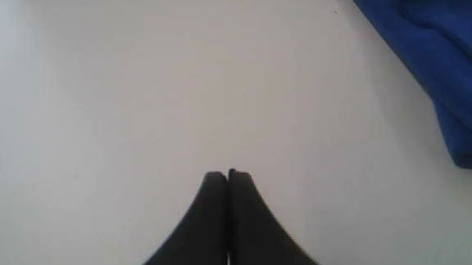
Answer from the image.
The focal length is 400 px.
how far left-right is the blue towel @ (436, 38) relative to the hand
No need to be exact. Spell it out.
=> Right one hundred seventy-two millimetres.
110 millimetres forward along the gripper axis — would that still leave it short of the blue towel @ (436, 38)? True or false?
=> True.
